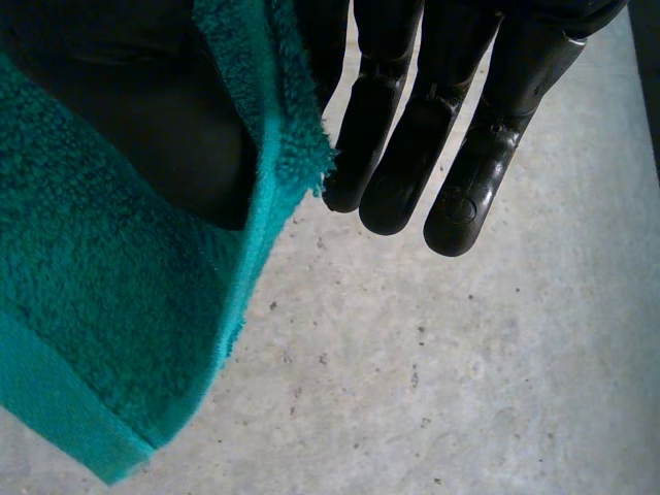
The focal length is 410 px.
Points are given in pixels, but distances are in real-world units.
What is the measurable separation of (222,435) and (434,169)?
539 mm

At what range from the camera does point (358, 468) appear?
0.59 m

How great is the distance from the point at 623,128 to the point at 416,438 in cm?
96.3

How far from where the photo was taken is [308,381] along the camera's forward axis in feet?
1.87

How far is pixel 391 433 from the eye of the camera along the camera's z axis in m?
0.63

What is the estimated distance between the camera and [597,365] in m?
0.91

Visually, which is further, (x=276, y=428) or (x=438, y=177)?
(x=438, y=177)

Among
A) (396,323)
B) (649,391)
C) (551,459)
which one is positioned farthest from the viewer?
(649,391)

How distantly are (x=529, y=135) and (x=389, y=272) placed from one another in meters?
0.48

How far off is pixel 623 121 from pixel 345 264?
36.65 inches

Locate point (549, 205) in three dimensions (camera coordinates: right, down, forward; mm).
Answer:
(480, -83, 870)

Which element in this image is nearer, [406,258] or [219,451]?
[219,451]

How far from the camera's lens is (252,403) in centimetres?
52.8

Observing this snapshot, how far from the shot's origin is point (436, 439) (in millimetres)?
672

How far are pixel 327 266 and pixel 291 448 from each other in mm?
254

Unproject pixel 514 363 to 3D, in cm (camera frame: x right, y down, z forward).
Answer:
(36.2, 23.0, 77.9)

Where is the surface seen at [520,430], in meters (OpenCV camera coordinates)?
(0.371, 0.357, 0.772)

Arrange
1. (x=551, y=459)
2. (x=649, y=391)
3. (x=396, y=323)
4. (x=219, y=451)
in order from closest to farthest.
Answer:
1. (x=219, y=451)
2. (x=396, y=323)
3. (x=551, y=459)
4. (x=649, y=391)

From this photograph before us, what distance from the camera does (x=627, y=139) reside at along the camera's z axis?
1053 mm

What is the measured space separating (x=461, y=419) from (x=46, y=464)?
601 millimetres

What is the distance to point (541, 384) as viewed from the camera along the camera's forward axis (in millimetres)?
813

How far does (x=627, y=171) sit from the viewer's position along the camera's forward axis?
1040mm

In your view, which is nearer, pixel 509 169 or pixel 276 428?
pixel 276 428
